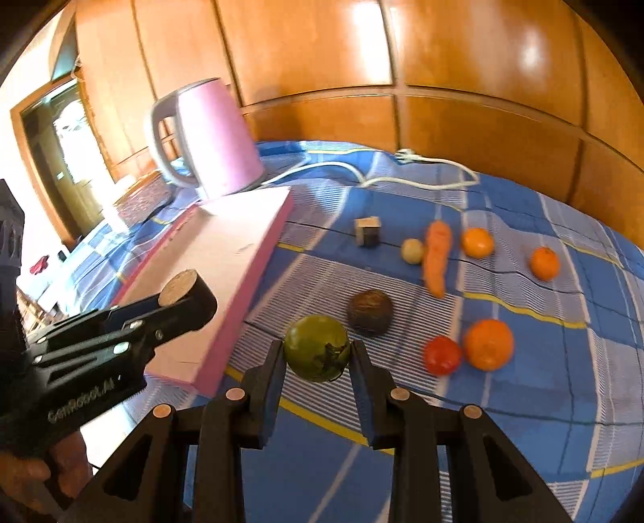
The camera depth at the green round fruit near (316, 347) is 104 mm.
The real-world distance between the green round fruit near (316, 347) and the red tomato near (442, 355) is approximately 104 mm.
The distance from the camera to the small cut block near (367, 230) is 258 mm.
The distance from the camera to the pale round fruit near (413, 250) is 238 mm.
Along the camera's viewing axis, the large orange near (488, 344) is 141 mm out.
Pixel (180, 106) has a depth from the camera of 294 mm.
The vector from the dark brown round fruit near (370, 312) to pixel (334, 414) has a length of 82 mm.
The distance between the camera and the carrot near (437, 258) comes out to 224 mm.
